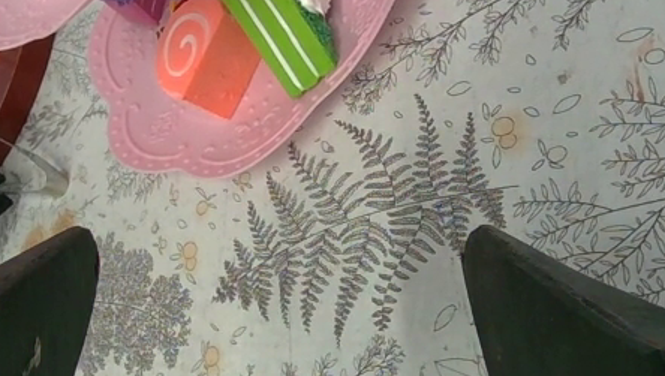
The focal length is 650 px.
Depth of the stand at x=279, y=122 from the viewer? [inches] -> about 12.3 in
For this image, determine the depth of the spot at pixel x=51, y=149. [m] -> about 0.479 m
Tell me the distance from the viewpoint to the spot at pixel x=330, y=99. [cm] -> about 31.1 cm
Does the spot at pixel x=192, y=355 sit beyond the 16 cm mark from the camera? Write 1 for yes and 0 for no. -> 1
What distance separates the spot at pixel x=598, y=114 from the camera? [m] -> about 0.232 m
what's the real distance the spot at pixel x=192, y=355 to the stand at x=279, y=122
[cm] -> about 12.7 cm
